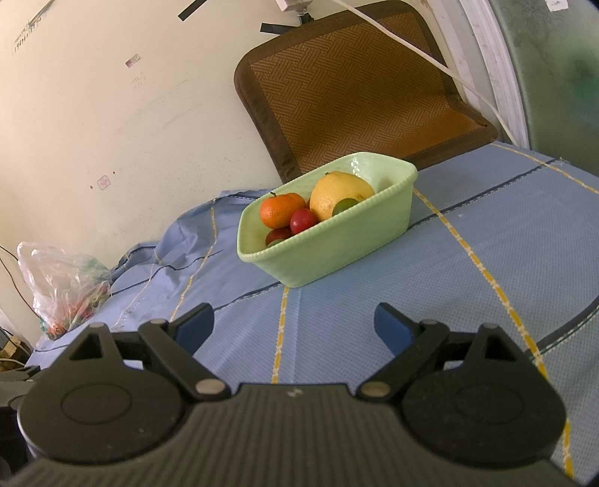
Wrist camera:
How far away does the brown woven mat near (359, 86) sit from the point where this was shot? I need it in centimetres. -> approx. 41.5 centimetres
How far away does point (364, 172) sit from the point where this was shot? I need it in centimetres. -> approx. 33.5 centimetres
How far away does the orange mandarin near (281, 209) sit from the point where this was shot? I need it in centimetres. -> approx. 28.3 centimetres
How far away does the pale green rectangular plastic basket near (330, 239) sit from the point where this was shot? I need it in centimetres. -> approx. 21.7 centimetres
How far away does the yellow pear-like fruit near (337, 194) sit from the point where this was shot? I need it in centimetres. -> approx. 25.0 centimetres
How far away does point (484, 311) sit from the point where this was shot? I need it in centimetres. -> approx. 13.6 centimetres
